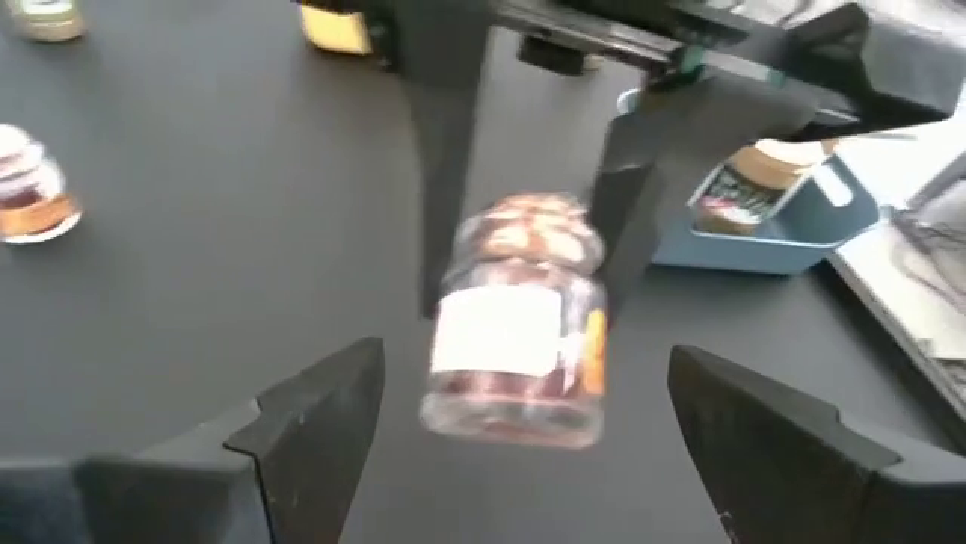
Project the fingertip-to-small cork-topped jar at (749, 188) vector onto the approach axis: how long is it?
25 cm.

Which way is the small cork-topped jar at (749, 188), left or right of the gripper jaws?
Right.

